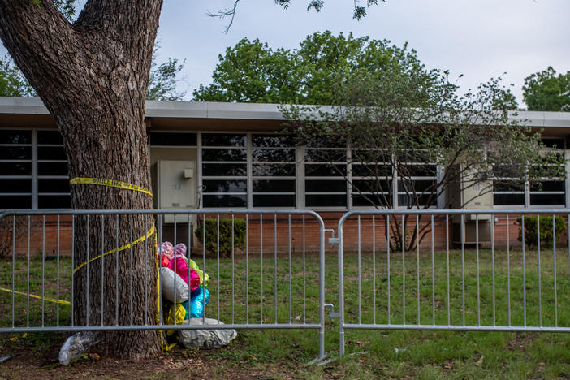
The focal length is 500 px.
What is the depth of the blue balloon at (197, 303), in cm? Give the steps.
Endpoints: (185, 317), (210, 295)
Actual span ≈ 35.3 cm
Span in the image = √((210 − 185)² + (317 − 295)²) = 33 px
Depth = focal length × actual span ÷ span in the image = 500 × 35.3 ÷ 33 = 534.8 cm
